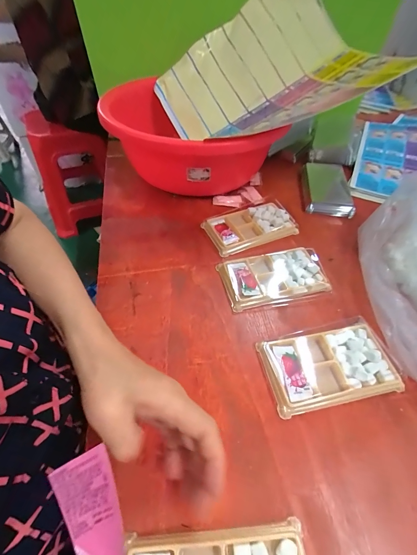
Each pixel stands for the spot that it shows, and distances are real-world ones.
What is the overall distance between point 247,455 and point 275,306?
165mm

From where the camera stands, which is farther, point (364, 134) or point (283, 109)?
point (364, 134)

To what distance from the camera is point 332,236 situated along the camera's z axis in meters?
0.421

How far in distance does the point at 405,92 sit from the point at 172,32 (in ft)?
2.150

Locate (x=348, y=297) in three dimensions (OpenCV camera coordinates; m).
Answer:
(0.179, 0.025, 0.342)

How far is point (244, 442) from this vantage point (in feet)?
0.810

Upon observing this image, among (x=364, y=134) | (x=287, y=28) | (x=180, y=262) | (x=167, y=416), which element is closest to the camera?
(x=167, y=416)

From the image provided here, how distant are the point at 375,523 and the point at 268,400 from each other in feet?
0.386

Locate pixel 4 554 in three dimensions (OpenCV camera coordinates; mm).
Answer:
(-165, 223, 216)

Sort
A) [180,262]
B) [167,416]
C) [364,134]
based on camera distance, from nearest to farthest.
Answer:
[167,416] < [180,262] < [364,134]

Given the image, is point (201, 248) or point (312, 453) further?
point (201, 248)

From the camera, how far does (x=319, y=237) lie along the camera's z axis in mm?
421

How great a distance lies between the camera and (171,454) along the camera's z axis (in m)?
0.218

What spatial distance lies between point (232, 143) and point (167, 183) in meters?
0.134

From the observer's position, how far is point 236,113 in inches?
18.92

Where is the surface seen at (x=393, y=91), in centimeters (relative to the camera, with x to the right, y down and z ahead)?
(49.1, -49.5, 71.1)

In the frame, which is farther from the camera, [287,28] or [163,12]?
[287,28]

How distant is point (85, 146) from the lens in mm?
1178

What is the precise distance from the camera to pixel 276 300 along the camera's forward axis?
33.7 cm

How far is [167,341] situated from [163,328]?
0.060 feet

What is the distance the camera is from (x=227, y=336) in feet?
1.031

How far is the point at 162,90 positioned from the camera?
520 mm

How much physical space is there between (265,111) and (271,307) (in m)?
0.335
